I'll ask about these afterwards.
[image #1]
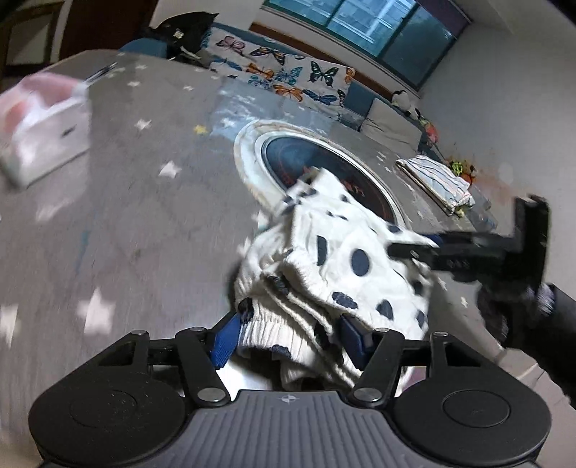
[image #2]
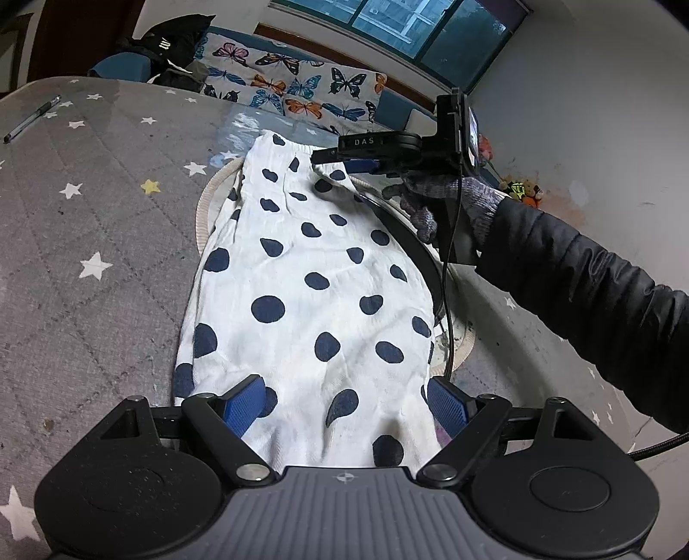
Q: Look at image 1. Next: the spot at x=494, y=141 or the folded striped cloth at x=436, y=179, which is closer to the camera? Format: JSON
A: {"value": "folded striped cloth at x=436, y=179"}
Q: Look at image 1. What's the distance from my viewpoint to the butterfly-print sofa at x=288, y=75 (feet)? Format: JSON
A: {"value_ft": 5.3}
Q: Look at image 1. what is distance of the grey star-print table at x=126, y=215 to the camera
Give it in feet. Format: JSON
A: {"value_ft": 0.6}
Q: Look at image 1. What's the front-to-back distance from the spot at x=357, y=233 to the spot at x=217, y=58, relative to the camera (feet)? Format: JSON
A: {"value_ft": 3.9}
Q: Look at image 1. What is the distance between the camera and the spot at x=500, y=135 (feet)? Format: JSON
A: {"value_ft": 5.3}
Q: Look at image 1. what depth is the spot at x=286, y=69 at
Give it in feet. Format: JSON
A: {"value_ft": 5.2}
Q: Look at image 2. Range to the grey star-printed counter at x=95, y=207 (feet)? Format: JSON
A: {"value_ft": 0.6}
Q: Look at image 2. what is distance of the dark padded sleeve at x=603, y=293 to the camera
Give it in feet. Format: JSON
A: {"value_ft": 0.7}
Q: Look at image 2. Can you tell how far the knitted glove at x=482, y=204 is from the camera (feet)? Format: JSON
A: {"value_ft": 1.0}
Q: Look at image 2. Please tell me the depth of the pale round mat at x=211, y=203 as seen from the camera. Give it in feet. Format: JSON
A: {"value_ft": 0.8}
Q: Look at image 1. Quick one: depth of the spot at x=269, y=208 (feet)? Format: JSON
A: {"value_ft": 0.9}
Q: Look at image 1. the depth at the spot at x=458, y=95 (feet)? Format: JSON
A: {"value_ft": 6.7}
